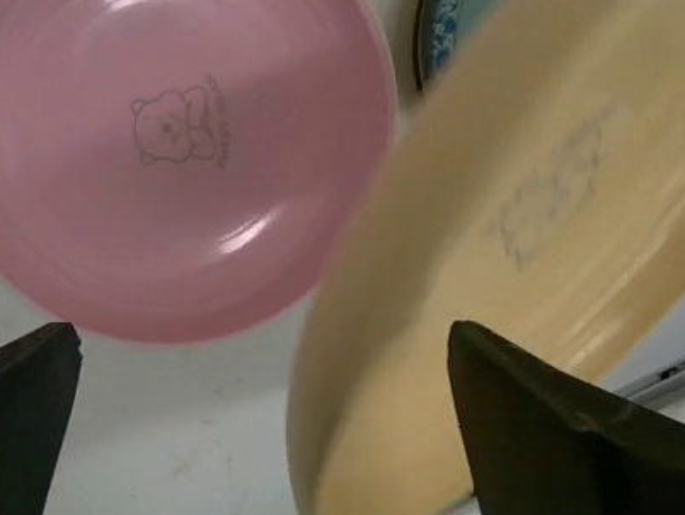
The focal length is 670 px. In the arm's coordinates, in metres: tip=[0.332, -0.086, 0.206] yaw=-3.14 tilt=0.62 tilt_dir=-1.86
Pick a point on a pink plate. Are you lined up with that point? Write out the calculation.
Pink plate: pixel (164, 84)
Where the gripper would land if lowered straight down: (196, 188)
Offset right in the picture ≈ -0.012 m
Offset up in the picture ≈ 0.049 m
Picture right, in the arm's axes = (cos(yaw), sin(yaw)) = (cos(-3.14), sin(-3.14)) = (-1.000, -0.002)
Picture up, in the arm's axes = (-sin(yaw), cos(yaw)) = (0.002, -1.000)
Move = offset right × picture right + offset up × picture up = -0.012 × (-1.000, -0.002) + 0.049 × (0.002, -1.000) = (0.012, -0.049) m
Target = tip + move = (0.332, -0.086) + (0.012, -0.049) = (0.344, -0.135) m
Distance to move = √(0.012² + (-0.049)²) = 0.050 m
Lined up (within 0.02 m)? 0.050 ≥ 0.02, so no
